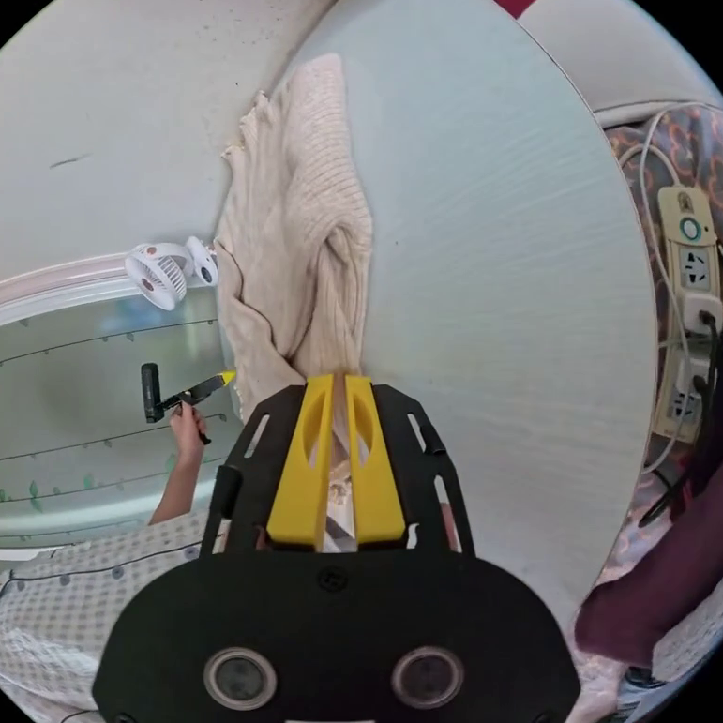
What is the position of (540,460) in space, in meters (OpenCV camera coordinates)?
(0.083, 0.044, 0.101)

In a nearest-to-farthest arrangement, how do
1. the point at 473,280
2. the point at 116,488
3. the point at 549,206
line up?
1. the point at 549,206
2. the point at 473,280
3. the point at 116,488

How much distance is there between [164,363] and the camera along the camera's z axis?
25.99 inches

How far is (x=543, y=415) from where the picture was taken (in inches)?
3.88

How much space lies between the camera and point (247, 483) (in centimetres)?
6.6

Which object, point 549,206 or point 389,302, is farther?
point 389,302

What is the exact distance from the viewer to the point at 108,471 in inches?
21.30

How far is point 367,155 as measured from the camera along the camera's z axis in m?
0.14

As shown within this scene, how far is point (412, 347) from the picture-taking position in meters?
0.15

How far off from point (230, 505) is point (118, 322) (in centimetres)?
86.6

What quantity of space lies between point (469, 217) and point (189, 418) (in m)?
0.55

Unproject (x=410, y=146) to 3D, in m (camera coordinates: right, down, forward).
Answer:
(0.030, -0.120, 0.120)

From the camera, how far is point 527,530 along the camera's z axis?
4.18 inches

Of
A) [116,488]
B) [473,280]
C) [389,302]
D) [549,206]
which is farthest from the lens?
[116,488]

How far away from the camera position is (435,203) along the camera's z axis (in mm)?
120

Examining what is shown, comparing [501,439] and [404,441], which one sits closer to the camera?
[404,441]

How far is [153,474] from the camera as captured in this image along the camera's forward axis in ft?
2.07

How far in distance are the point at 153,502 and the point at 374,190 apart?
3.350ft

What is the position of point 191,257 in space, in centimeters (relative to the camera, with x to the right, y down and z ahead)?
(-38.8, -24.8, 50.6)

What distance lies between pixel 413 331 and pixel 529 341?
0.07m

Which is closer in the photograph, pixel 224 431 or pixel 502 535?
pixel 502 535

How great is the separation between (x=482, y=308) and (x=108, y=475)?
1.03 metres

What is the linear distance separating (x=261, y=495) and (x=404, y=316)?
12.2 centimetres
